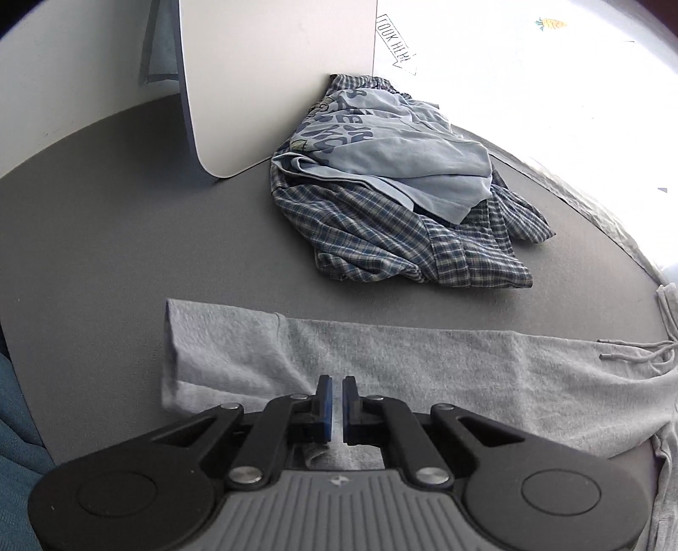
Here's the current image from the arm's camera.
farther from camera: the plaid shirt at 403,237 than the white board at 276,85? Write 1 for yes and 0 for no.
0
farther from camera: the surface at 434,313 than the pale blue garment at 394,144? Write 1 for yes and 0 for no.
0
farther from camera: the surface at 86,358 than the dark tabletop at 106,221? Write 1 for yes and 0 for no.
0
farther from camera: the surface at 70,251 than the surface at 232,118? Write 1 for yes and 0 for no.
0
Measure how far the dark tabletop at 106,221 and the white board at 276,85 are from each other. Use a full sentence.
The dark tabletop at 106,221 and the white board at 276,85 are 10.1 inches apart.
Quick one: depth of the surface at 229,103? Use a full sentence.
Measured from the camera, the surface at 229,103 is 10.9 inches away.
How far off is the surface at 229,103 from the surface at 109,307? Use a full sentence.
The direct distance between the surface at 109,307 and the surface at 229,103 works out to 9.5 inches.
